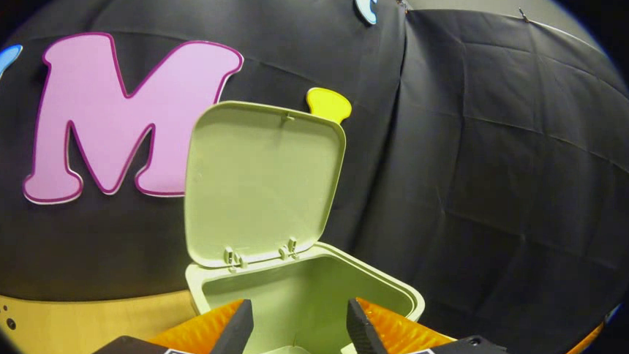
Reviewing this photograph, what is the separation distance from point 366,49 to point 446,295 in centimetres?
98.5

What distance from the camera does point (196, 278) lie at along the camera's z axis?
7.93 inches

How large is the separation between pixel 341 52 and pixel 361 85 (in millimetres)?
125

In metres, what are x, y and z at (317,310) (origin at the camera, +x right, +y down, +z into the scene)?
(0.008, 0.241, 0.320)

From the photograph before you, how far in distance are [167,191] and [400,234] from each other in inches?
29.54

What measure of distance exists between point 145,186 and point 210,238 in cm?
20.3

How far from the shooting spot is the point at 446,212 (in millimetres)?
747

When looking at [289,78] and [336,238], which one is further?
[336,238]

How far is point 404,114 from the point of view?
78.2 centimetres

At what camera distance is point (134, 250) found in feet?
1.073

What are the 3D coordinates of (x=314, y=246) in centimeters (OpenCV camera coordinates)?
(0.0, 11.3, 32.1)

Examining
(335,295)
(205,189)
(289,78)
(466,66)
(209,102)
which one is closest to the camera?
(205,189)

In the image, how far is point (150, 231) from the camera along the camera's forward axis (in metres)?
0.346

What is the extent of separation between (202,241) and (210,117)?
0.490 feet

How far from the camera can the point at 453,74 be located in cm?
74.1

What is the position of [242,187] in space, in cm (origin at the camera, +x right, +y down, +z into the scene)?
(-7.8, 1.2, 24.5)

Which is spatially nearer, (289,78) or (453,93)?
(289,78)

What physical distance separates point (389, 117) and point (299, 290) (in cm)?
66.2

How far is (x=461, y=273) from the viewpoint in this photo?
660 millimetres

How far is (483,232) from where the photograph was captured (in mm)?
642

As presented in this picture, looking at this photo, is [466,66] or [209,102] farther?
[466,66]

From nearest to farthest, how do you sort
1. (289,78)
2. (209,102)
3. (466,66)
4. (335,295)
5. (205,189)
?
(205,189)
(335,295)
(209,102)
(289,78)
(466,66)

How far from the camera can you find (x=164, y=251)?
377mm
